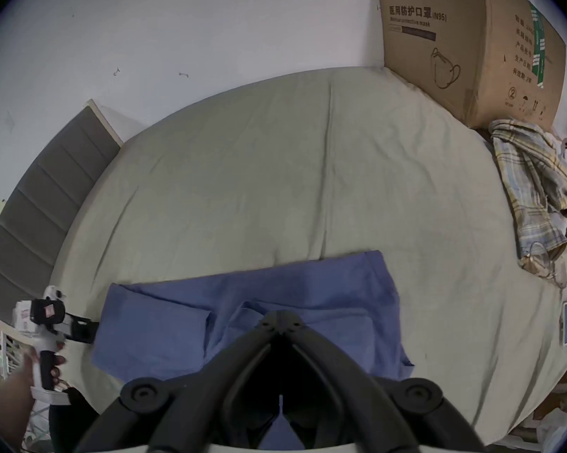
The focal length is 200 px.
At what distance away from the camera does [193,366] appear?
0.184 metres

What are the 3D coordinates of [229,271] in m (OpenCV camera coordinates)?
(-0.070, 0.059, 0.249)

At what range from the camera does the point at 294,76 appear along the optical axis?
2.205 feet

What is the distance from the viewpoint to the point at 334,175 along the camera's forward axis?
0.984 ft

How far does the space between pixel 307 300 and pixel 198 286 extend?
147mm

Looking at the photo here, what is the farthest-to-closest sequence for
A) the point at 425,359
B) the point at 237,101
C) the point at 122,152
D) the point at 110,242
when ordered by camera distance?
1. the point at 122,152
2. the point at 237,101
3. the point at 110,242
4. the point at 425,359

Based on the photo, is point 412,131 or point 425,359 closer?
point 425,359

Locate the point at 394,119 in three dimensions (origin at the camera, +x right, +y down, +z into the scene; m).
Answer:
(0.251, -0.244, 0.364)

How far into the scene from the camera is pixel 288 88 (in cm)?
58.5

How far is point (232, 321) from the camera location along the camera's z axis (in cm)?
20.4

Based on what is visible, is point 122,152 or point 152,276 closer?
point 152,276

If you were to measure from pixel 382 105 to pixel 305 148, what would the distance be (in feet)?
0.895

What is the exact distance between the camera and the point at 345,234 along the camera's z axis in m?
0.241

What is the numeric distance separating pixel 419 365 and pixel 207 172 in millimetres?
463

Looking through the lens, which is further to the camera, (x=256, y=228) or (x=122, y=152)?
(x=122, y=152)

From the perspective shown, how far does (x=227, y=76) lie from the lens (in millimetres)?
719

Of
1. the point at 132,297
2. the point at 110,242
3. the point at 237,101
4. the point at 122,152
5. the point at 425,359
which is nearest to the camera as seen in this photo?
the point at 425,359

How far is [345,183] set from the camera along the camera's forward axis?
0.286 meters

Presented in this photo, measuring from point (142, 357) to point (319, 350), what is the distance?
0.291 meters

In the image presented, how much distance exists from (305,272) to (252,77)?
908 millimetres

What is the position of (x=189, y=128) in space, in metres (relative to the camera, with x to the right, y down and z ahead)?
(-0.323, -0.339, 0.585)

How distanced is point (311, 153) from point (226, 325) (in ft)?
1.000

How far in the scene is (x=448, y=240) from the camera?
7.90 inches
